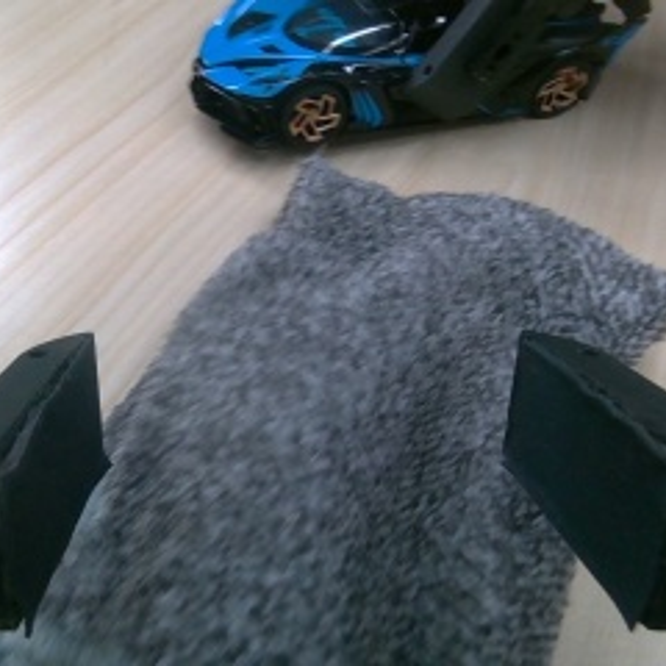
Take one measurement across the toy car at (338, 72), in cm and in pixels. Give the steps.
Real span ≈ 14.0 cm
Edges: (195, 72), (598, 72)
Span in pixels = 598 − 195 = 403 px
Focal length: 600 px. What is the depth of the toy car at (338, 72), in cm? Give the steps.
Depth = focal length × real span / span in pixels = 600 × 14.0 / 403 = 20.8 cm
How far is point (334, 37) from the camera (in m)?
0.203
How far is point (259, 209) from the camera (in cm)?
19.4
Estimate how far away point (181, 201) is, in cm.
19.7
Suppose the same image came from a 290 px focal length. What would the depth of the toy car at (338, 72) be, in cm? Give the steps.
Depth = focal length × real span / span in pixels = 290 × 14.0 / 403 = 10.1 cm
